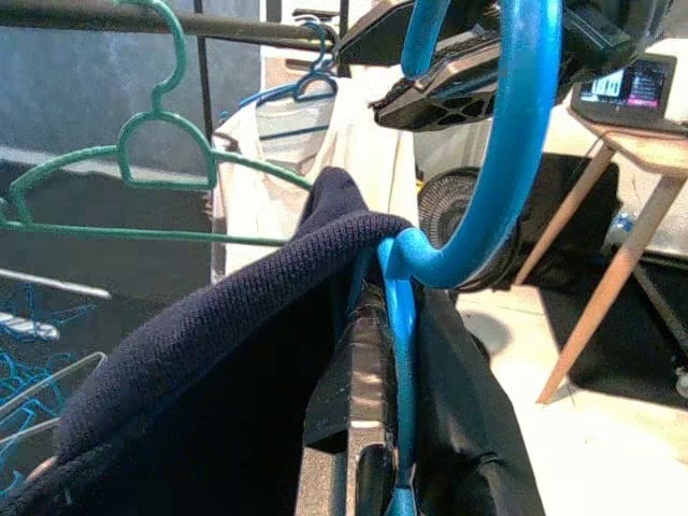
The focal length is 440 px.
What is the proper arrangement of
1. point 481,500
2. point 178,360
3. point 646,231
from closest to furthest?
point 481,500 < point 178,360 < point 646,231

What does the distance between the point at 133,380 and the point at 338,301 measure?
0.045 metres

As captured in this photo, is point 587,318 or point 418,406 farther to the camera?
point 587,318

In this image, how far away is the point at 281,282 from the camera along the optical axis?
84 millimetres

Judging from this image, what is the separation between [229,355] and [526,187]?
0.233 ft

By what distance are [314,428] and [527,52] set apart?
5.8 centimetres

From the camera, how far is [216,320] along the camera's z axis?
0.273 feet

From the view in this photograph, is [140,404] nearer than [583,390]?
Yes

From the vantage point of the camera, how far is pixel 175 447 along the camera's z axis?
0.097m

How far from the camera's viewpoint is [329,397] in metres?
0.063

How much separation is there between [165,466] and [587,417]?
1.151 meters

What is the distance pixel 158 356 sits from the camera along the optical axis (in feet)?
0.273

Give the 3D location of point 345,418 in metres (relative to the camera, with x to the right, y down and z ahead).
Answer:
(0.000, 0.021, 0.058)

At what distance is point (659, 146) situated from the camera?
0.918m

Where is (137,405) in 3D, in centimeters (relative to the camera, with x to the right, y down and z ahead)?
(-4.2, 3.0, 8.7)

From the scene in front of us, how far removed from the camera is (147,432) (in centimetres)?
9.2

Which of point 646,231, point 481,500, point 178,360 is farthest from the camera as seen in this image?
point 646,231

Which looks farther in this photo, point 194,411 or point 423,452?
point 194,411

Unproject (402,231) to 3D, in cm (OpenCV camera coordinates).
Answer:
(1.0, -0.5, 8.0)

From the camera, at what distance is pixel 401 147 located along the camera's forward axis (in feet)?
2.286

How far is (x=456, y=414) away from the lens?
0.061 meters

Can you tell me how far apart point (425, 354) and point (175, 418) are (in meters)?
0.060
